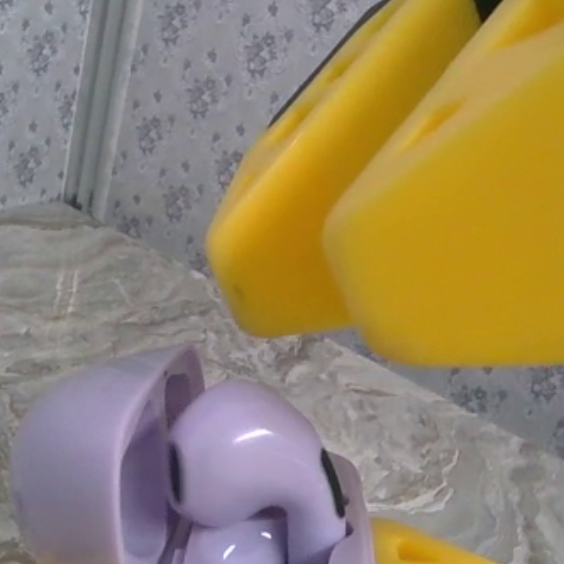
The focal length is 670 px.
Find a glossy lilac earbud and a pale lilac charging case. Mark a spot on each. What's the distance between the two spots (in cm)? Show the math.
Glossy lilac earbud: pixel (244, 466), depth ≈ 6.7 cm
Pale lilac charging case: pixel (92, 483), depth ≈ 5.6 cm
Offset in the image plane ≈ 1.3 cm
Depth offset = 6.7 − 5.6 = 1.1 cm
Total distance = √(offset in the image plane² + depth offset²) = √(1.3² + 1.1²) = 1.7 cm
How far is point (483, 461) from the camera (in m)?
0.557
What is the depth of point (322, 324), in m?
0.093
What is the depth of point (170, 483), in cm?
6.8
